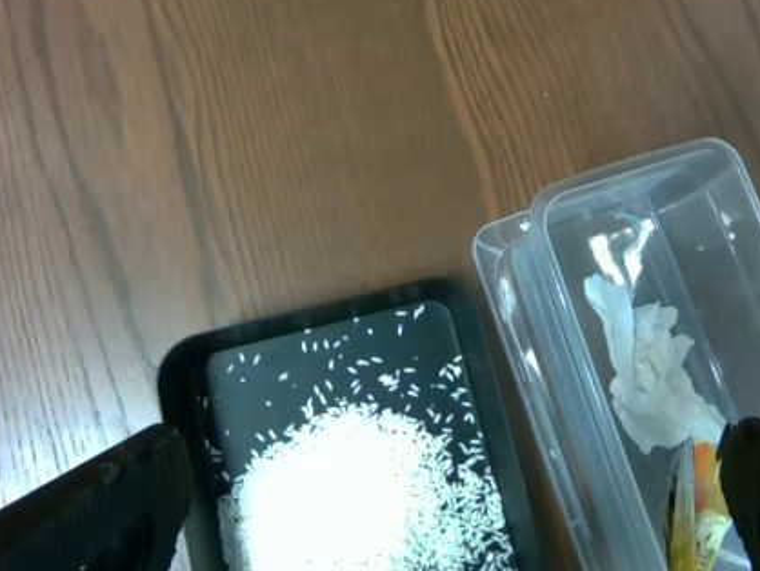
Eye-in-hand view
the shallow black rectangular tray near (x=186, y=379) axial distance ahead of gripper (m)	0.214
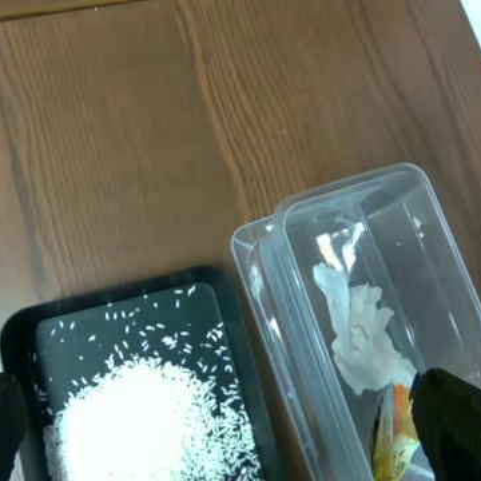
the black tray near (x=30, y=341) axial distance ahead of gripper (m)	0.215
